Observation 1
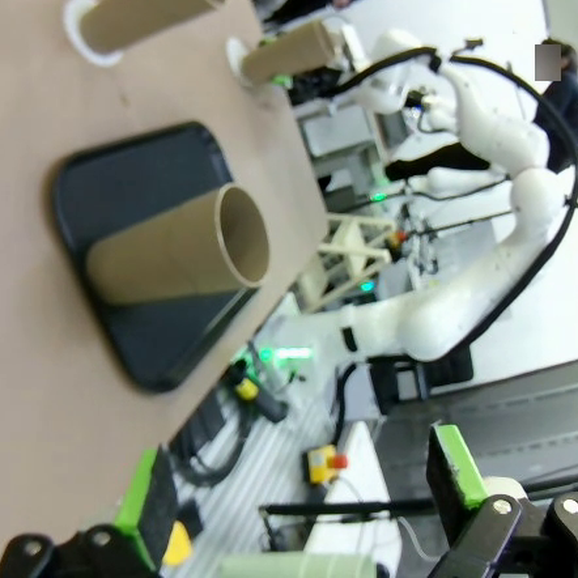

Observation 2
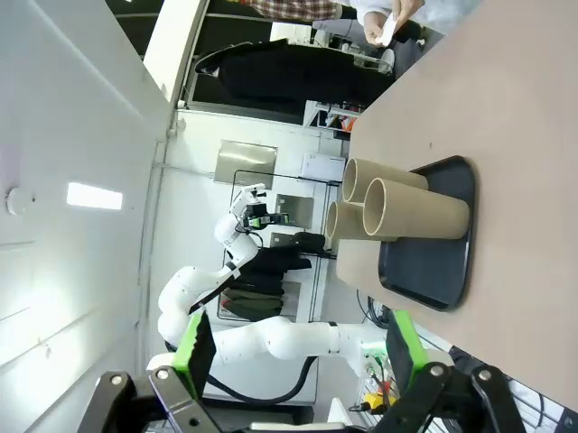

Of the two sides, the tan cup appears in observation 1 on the left.
